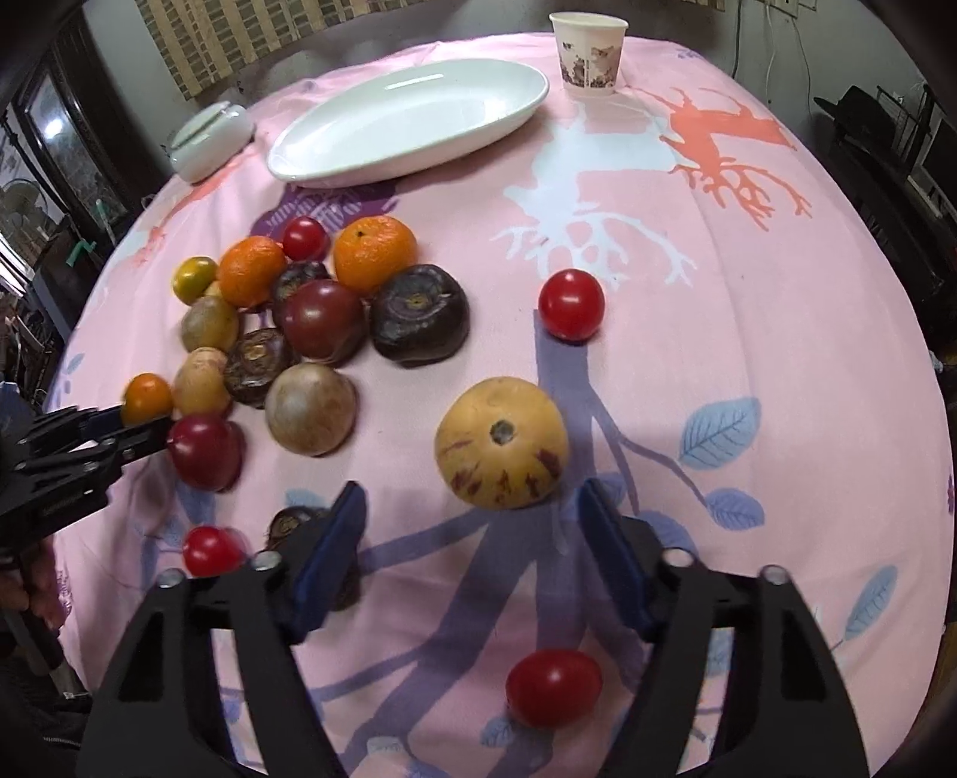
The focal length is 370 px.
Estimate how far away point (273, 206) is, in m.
0.256
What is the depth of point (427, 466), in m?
0.147
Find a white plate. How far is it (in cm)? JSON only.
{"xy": [410, 119], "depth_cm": 27.3}
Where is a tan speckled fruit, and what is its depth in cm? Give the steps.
Pixel: (500, 438)
Opposite edges: (439, 467), (563, 422)
Size in pixels = √((563 - 439)² + (467 - 422)²) = 132 px
Physical size ≈ 4.3 cm
Distance from the camera = focal length · physical size / size in pixels = 370 · 4.3 / 132 = 12.1 cm
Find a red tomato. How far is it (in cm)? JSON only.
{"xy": [553, 687], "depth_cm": 8.4}
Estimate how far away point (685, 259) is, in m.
0.160
